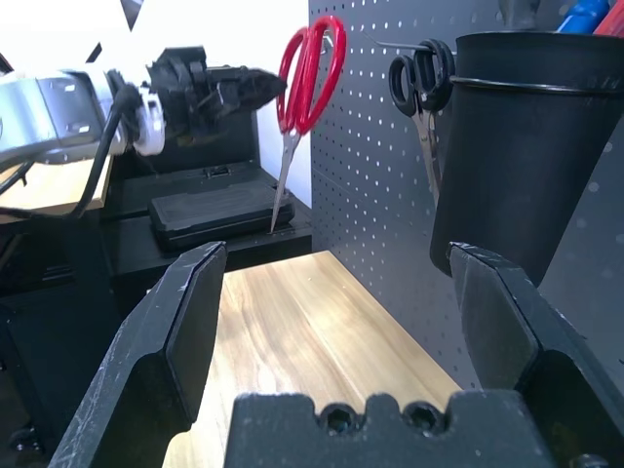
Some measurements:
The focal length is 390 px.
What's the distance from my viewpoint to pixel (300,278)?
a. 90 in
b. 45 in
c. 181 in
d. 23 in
d. 23 in
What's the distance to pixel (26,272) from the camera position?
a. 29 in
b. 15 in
a. 29 in
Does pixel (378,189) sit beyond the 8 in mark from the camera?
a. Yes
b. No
a. Yes
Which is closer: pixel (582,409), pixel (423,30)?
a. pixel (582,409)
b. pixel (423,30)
a. pixel (582,409)
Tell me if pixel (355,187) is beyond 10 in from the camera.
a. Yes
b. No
a. Yes
